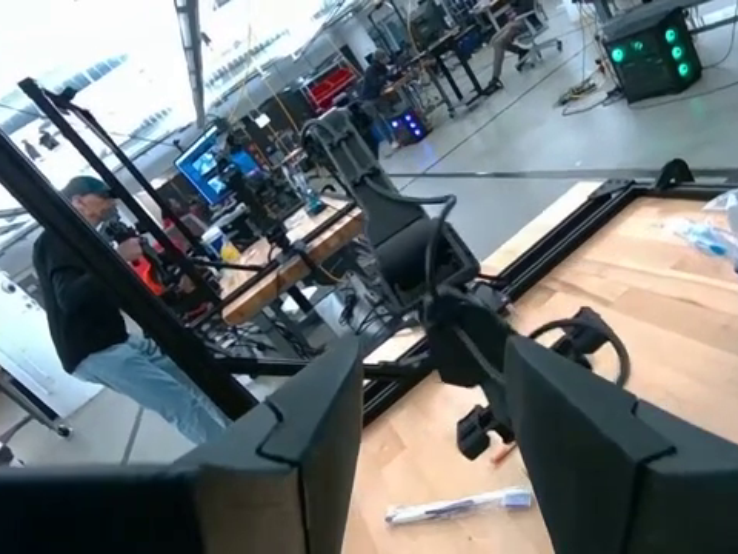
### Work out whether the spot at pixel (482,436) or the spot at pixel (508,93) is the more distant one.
The spot at pixel (508,93)

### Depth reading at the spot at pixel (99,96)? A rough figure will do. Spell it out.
Four hundred fifty-eight centimetres

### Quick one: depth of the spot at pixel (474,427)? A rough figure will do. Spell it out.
Forty-seven centimetres

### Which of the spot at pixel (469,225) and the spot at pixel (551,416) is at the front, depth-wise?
The spot at pixel (551,416)

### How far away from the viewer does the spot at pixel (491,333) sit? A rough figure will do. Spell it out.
Thirty-eight centimetres

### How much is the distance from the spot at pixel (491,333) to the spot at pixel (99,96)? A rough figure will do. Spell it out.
Five hundred eighteen centimetres

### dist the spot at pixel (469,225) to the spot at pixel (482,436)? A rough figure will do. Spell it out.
Three hundred sixteen centimetres

